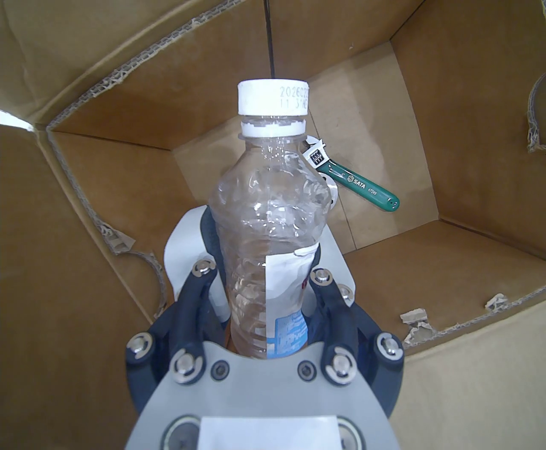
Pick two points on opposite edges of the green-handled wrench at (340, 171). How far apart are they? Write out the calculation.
True span ≈ 13.2 cm
Endpoints: (309, 148), (393, 211)
Apparent span = √((393 − 309)² + (211 − 148)²) = 105 px
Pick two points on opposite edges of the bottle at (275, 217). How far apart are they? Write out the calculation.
True span ≈ 5.4 cm
Endpoints: (210, 207), (323, 226)
Apparent span = √((323 − 210)² + (226 − 207)²) = 115 px
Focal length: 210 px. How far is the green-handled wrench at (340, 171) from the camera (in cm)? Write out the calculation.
Distance from the camera = focal length × true span / apparent span = 210 × 13.2 / 105 = 26.4 cm
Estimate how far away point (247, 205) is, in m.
0.09
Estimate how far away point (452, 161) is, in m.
0.21
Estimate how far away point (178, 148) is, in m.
0.26
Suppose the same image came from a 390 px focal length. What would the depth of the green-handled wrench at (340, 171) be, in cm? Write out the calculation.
Distance from the camera = focal length × true span / apparent span = 390 × 13.2 / 105 = 49.0 cm
